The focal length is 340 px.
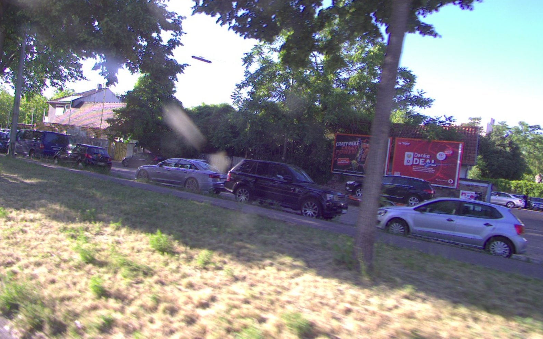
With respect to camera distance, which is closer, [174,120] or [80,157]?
[80,157]

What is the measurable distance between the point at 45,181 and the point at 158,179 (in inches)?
211

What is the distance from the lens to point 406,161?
72.1ft

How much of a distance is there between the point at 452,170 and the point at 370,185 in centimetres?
1864

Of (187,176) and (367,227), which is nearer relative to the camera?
(367,227)

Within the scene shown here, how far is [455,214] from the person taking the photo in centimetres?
1052

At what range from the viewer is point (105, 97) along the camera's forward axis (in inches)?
2011

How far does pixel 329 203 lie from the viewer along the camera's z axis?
1112cm

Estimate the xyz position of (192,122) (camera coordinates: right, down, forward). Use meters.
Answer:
(-7.97, -4.58, 33.77)

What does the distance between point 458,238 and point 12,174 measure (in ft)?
45.2

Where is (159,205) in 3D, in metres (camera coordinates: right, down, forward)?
(-2.82, 0.86, 8.41)

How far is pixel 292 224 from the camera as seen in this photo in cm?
836

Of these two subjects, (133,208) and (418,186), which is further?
(418,186)

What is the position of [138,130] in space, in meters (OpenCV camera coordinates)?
(-11.76, -3.31, 29.56)

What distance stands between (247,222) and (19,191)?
5.71 m

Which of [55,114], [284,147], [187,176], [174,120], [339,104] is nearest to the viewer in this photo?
[187,176]

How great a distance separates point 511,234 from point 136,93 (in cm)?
3070

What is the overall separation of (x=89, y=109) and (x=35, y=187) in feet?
138

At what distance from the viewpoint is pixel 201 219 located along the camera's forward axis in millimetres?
7316

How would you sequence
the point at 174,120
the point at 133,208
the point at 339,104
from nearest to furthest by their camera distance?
the point at 133,208 → the point at 339,104 → the point at 174,120

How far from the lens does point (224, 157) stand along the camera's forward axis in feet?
105

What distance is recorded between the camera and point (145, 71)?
9182mm

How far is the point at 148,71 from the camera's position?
9.18m
